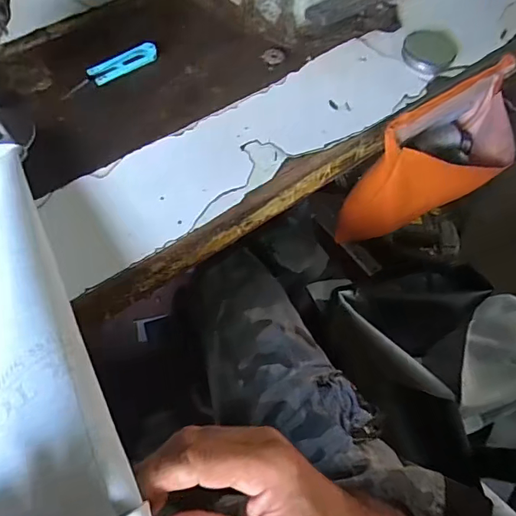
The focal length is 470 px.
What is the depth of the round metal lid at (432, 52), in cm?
49.1
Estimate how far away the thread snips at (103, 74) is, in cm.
44.9
